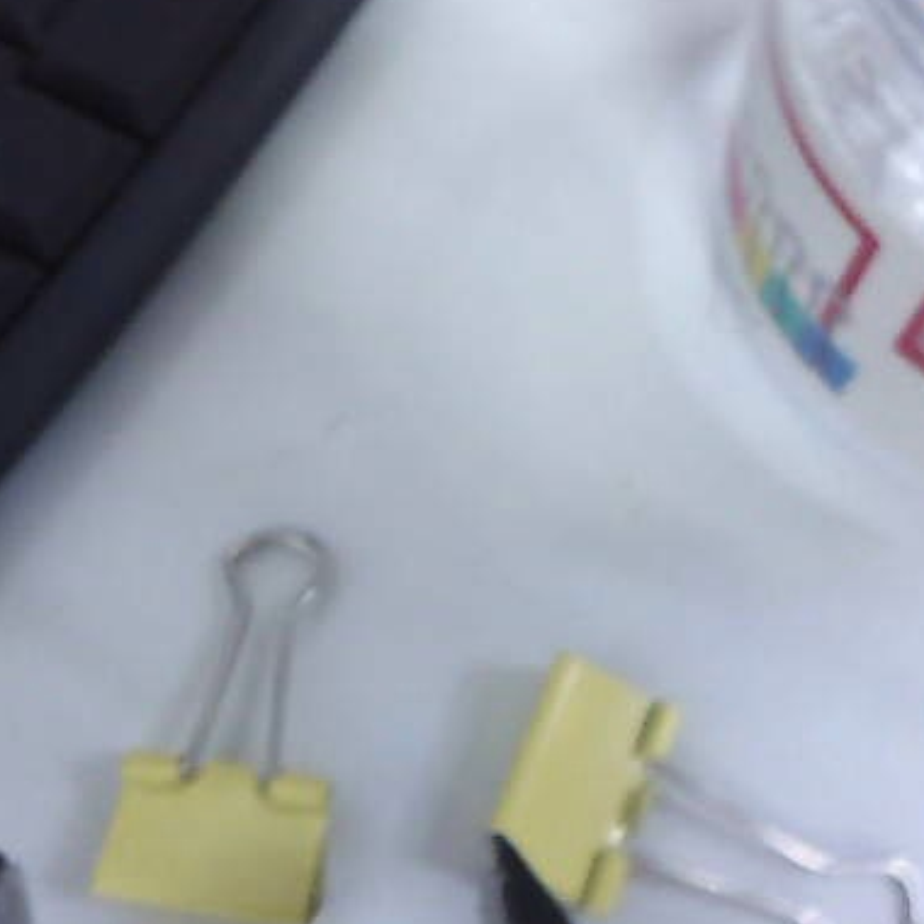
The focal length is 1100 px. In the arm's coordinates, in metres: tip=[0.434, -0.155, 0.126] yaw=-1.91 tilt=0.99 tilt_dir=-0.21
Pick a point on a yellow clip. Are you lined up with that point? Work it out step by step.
Yellow clip: at (207, 837)
Spot straight below the gripper: (335, 907)
Offset right in the image ~ -0.014 m
Offset up in the image ~ 0.008 m
Image right, in the arm's axes = (cos(yaw), sin(yaw)) = (cos(-1.91), sin(-1.91)) = (-0.333, -0.943)
Image up, in the arm's axes = (-sin(yaw), cos(yaw)) = (0.943, -0.333)
Move = offset right * image right + offset up * image up = -0.014 * (-0.333, -0.943) + 0.008 * (0.943, -0.333) = (0.012, 0.011) m
Goal = tip + move = (0.434, -0.155) + (0.012, 0.011) = (0.446, -0.144) m
Length of the move = sqrt(0.012**2 + 0.011**2) = 0.016 m
Lined up (within 0.02 m)? 0.016 < 0.02, so yes
